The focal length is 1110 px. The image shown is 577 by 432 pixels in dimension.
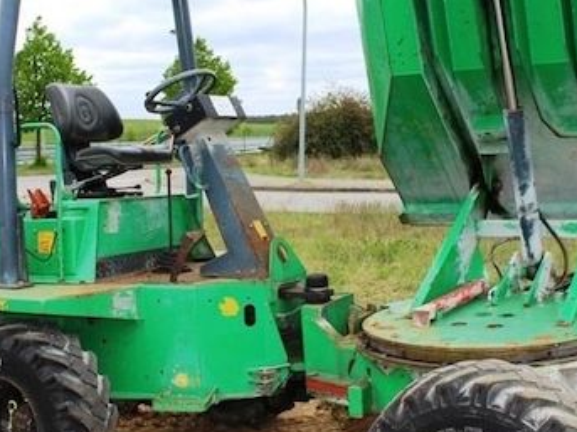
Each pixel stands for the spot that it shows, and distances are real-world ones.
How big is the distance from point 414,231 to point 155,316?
391 inches

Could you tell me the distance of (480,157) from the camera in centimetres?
523

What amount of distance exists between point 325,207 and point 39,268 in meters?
16.9

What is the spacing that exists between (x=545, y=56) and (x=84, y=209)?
2.35 m

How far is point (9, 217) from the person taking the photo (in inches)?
212

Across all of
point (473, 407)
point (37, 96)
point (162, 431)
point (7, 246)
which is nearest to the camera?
point (473, 407)

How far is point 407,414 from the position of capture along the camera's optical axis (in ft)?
13.0

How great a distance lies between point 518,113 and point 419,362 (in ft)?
3.75

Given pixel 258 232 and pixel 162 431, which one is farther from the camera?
pixel 162 431

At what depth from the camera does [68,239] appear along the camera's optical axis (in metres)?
5.45

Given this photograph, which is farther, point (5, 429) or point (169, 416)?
point (169, 416)

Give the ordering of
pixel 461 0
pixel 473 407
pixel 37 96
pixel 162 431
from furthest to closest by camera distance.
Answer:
pixel 37 96 > pixel 162 431 > pixel 461 0 > pixel 473 407

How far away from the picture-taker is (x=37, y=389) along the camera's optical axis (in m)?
4.99

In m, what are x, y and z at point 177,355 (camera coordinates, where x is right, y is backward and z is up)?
(-0.51, -5.15, -0.64)

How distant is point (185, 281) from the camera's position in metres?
5.40

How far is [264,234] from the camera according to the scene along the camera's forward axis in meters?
5.58

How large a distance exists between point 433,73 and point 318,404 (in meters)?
2.79

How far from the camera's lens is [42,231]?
5.49m

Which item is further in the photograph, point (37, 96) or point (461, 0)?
point (37, 96)

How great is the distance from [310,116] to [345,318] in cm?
3366

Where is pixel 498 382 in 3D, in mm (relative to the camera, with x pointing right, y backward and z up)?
(737, -3868, -584)

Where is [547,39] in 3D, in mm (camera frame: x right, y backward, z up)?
(1063, -4471, 725)

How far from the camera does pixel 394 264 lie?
40.1 ft
